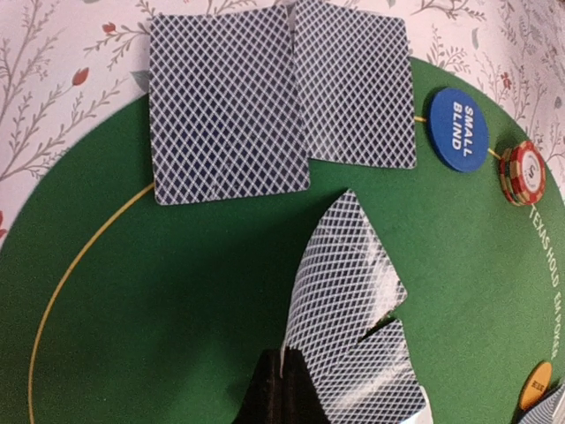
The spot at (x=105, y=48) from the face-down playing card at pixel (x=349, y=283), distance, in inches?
6.0in
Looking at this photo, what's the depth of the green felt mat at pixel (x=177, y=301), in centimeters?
11.3cm
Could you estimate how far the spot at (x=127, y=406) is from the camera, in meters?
0.106m
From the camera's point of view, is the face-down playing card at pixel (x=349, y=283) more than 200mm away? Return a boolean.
False
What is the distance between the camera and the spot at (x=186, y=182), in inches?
4.4in
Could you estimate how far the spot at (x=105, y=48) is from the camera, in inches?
4.3in
